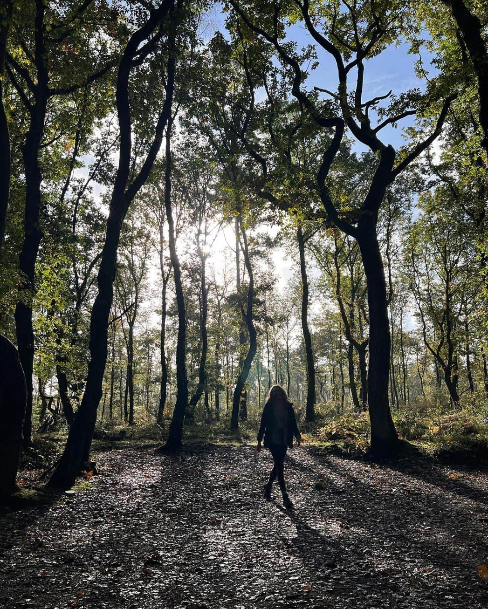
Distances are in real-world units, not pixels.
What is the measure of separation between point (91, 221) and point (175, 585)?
60.9ft

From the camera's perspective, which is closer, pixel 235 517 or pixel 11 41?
pixel 235 517

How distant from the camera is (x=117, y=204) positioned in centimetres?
932

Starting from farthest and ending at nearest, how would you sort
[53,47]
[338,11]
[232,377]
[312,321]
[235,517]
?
[312,321]
[232,377]
[338,11]
[53,47]
[235,517]

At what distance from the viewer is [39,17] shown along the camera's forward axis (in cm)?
922

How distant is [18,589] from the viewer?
3642mm

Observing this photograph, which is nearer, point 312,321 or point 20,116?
point 20,116

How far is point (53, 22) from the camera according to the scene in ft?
30.8

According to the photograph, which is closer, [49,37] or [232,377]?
[49,37]

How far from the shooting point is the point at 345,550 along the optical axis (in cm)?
466

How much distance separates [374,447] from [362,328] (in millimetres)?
22537

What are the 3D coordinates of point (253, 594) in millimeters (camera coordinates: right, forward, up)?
(96, 3666, -2995)

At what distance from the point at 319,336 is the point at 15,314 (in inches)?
1561

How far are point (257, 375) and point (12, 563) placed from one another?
57.8 metres

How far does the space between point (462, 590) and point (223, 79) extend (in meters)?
17.7

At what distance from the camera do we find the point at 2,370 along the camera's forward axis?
6615 mm

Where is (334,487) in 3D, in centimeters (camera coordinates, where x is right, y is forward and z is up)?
(205, 805, -415)

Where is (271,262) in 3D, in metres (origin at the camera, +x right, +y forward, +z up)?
(2.12, 27.95, 3.28)

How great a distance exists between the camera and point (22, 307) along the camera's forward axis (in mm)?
11058

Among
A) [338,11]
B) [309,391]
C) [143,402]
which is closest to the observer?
[338,11]

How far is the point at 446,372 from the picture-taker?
83.2 feet

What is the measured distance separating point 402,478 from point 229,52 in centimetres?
1516

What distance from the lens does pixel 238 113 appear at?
15750 mm
